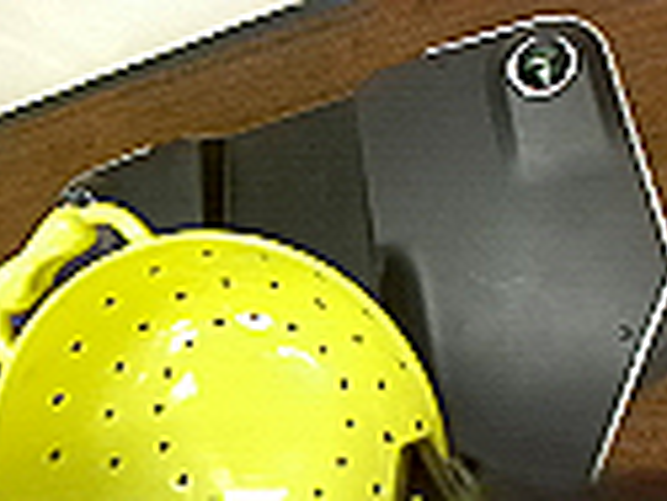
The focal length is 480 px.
which is nearer, the yellow bowl near (210, 386) or pixel (445, 354)
A. the yellow bowl near (210, 386) B. pixel (445, 354)
Answer:
A.
What's the distance to pixel (285, 29) from the camera position?
A. 17.1 in B. 9.6 in C. 30.4 in D. 5.4 in
Answer:
C.
the camera and pixel (312, 338) more than 10 in apart?
A. No B. Yes
Answer:
A.
